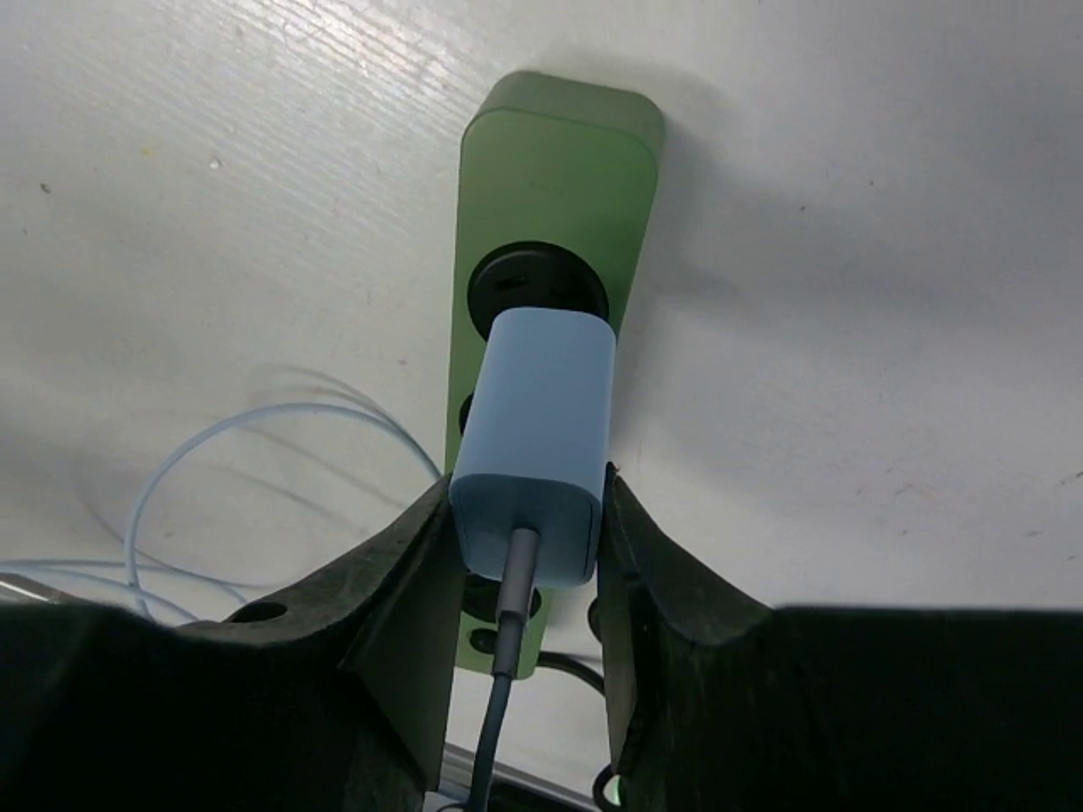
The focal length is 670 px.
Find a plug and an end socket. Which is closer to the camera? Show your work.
Plug: at (538, 444), depth ≈ 12.5 cm
End socket: at (528, 279), depth ≈ 16.4 cm
Compare the depths: 12.5 < 16.4
Answer: plug
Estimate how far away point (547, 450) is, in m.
0.125
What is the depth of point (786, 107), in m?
0.157
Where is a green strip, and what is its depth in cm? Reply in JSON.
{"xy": [554, 161], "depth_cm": 14.6}
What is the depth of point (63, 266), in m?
0.226
